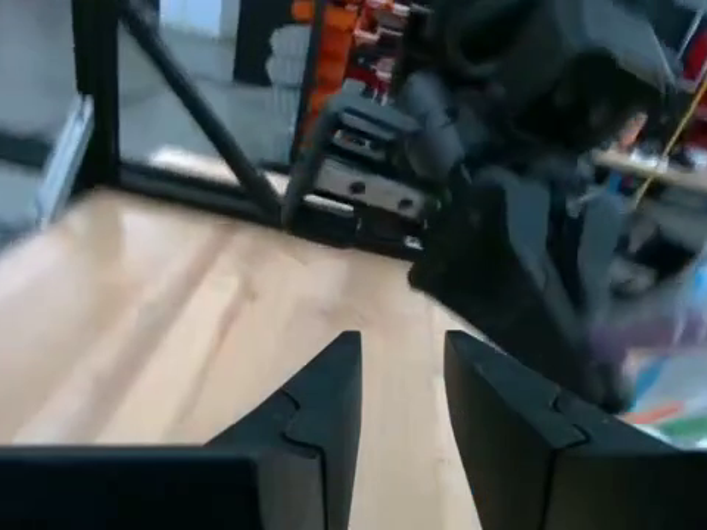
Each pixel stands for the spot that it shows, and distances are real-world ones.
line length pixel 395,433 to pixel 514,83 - 27.1 cm
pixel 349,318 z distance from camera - 48.1 cm
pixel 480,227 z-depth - 17.1 cm
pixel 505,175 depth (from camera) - 16.5 cm
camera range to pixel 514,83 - 18.7 cm
